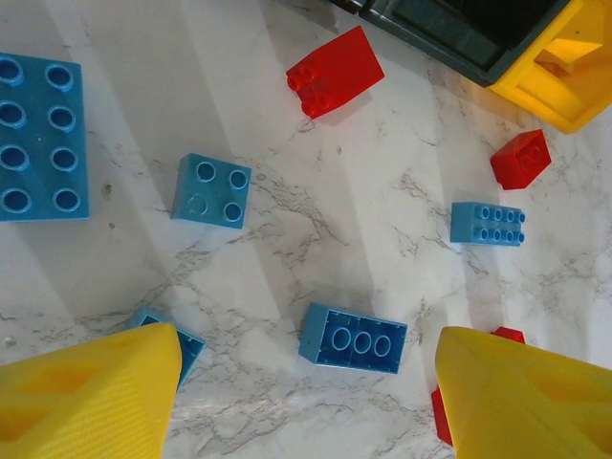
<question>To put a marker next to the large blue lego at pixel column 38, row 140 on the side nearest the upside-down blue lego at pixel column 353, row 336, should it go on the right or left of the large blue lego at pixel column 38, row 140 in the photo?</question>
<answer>right</answer>
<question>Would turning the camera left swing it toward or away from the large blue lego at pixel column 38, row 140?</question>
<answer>toward</answer>
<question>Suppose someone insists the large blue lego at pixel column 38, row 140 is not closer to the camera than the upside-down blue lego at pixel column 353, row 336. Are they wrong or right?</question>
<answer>wrong</answer>
